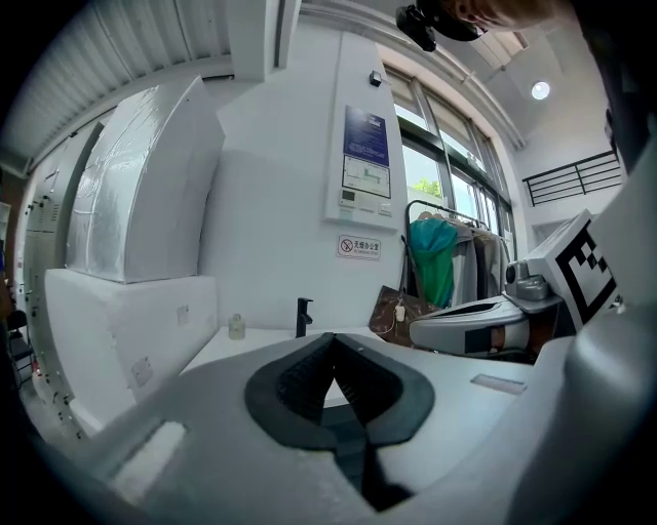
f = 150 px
What's the depth to the bottle @ <237, 327> (m)? Round it. Leave out the unit.
Answer: 0.51
How much extra depth does the spot at <422, 161> have over the spot at <272, 354> (m)? Round it. Leave out the unit.
Answer: 1.41
Which is closer to where the photo was taken from, the spot at <306, 173> or the spot at <190, 269>?
Answer: spot at <190, 269>
